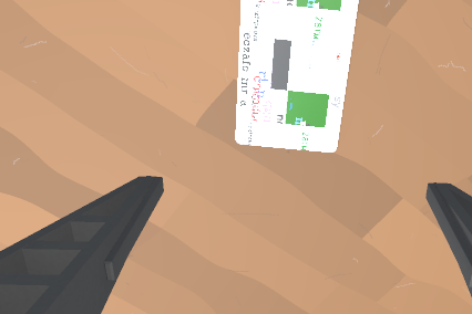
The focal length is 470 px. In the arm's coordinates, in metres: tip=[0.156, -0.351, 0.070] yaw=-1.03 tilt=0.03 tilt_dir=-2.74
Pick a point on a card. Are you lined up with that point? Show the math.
Card: pixel (294, 60)
Spot straight below the gripper: (299, 62)
Error right in the picture ~ -0.003 m
Error up in the picture ~ 0.001 m
Picture right, in the arm's axes = (cos(yaw), sin(yaw)) = (cos(-1.03), sin(-1.03)) = (0.515, -0.857)
Picture up, in the arm's axes = (-sin(yaw), cos(yaw)) = (0.857, 0.515)
Move = error right * picture right + error up * picture up = -0.003 * (0.515, -0.857) + 0.001 * (0.857, 0.515) = (-0.001, 0.003) m
New position = tip + move = (0.156, -0.351) + (-0.001, 0.003) = (0.155, -0.348) m
Distance to move = sqrt((-0.001)**2 + 0.003**2) = 0.003 m
Lined up (within 0.02 m)? 0.003 < 0.02, so yes
